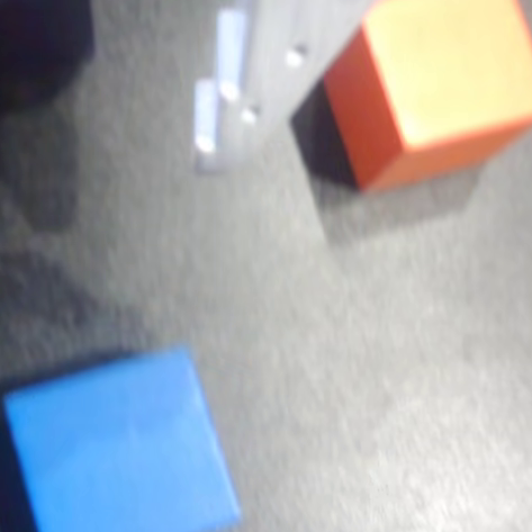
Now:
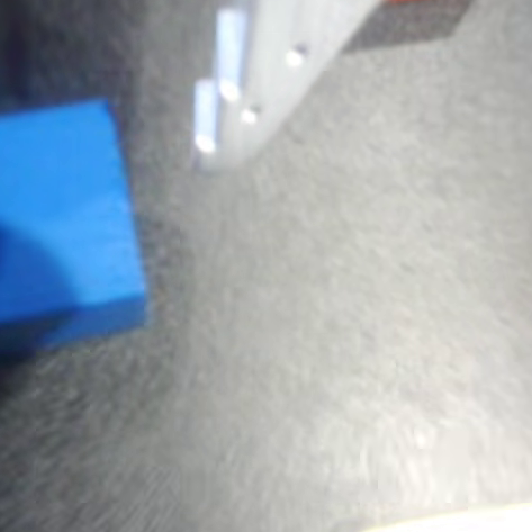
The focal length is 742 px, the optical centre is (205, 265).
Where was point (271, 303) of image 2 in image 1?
[329, 477]
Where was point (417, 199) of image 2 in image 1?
[448, 367]
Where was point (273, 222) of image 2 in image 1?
[324, 402]
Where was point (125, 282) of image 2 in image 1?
[220, 511]
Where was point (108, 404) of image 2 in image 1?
out of view
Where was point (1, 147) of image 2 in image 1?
[97, 401]
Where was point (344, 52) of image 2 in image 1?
[372, 235]
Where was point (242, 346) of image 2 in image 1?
[307, 519]
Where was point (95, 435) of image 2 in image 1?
out of view
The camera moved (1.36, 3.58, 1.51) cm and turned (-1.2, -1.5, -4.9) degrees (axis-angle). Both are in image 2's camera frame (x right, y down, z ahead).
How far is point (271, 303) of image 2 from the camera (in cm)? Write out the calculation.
In image 1: (329, 477)
Lens distortion: small
Corrected for the turn = (329, 477) rotated by (1.2, 1.5, 4.9) degrees = (330, 472)
Parallax in y = 472 - 303 = 169 px
Pixels from centre = 472 - 265 = 207 px
Depth = (focal length * move down - pixels from centre * move ahead) / parallax = (742 * 3.58 - 207 * 1.51) / 169 = (2656.36 - 312.57) / 169 = 2343.79 / 169 = 13.9 cm
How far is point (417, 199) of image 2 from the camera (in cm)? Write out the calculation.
In image 1: (448, 367)
Lens distortion: too large to triangulate
Depth by eye ~ 14.0 cm
